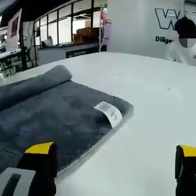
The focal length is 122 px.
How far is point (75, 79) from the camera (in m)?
0.418
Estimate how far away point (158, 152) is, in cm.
15.0
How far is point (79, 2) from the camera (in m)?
3.366
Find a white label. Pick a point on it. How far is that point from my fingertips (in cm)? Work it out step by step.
Where the fingertips would meet: at (122, 140), depth ~ 12.8 cm
White label: at (110, 113), depth ~ 20.2 cm
Ahead = object depth - fingertip depth = 20.2 - 12.8 = 7.4 cm
Right of the fingertips ~ -1.4 cm
Down from the fingertips ~ -1.8 cm
Total distance = sqrt(ahead**2 + right**2 + down**2) = sqrt(7.4**2 + (-1.4)**2 + (-1.8)**2) = 7.7 cm
